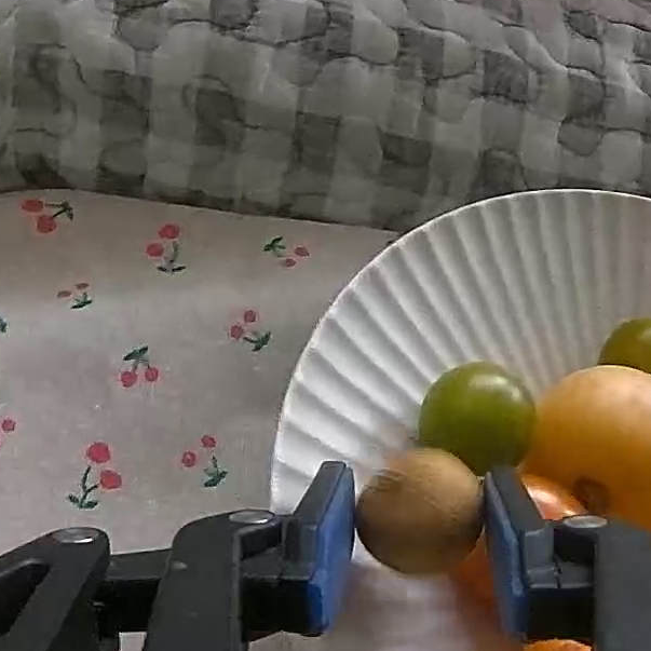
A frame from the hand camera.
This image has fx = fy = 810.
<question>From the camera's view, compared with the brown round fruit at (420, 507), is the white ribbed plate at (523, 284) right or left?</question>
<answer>Right.</answer>
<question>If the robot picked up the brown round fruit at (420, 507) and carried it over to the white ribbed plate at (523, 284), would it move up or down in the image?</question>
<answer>Up.</answer>
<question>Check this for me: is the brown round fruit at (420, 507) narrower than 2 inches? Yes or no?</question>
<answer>Yes.</answer>
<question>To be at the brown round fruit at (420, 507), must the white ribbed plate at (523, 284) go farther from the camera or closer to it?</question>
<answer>Closer.</answer>
